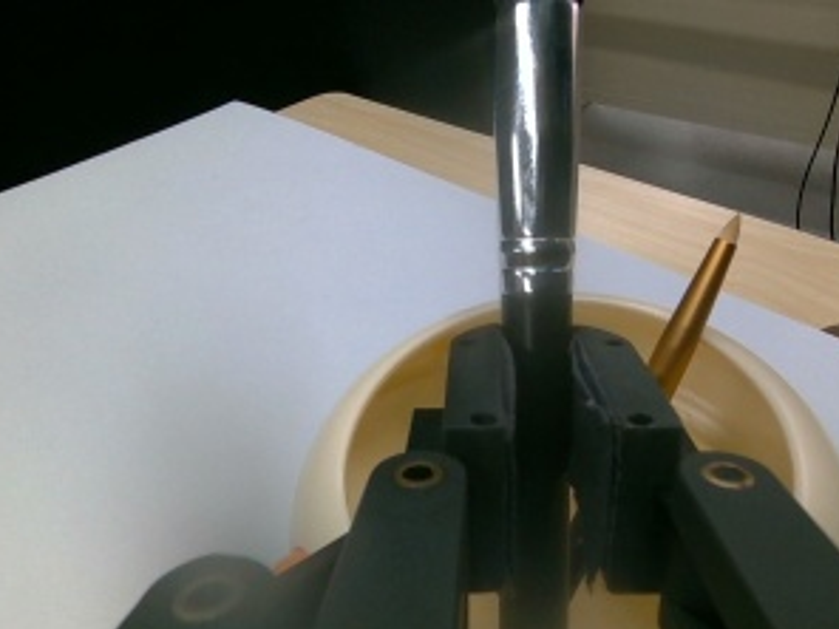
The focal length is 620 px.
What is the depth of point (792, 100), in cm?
124.9
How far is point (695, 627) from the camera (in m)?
0.07
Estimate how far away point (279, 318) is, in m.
0.31
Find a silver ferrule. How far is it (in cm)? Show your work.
Location: (551, 174)
Opposite edges: (497, 147), (576, 147)
Span in the image = 576 - 497 = 79 px
Actual span: about 1.1 cm
Depth = focal length * actual span / span in the image = 620 * 1.1 / 79 = 8.6 cm
